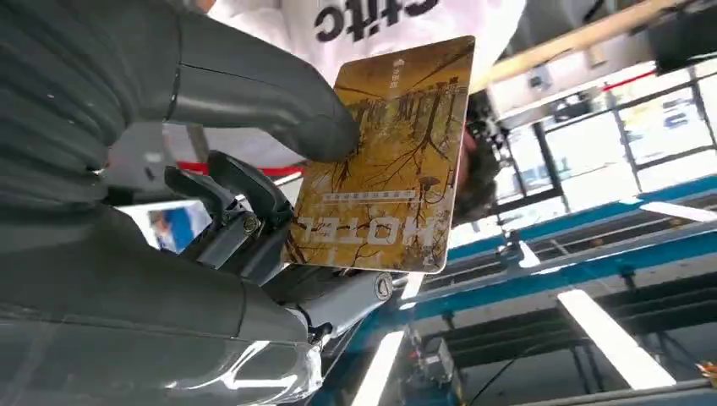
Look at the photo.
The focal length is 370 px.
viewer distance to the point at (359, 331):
4.15 m
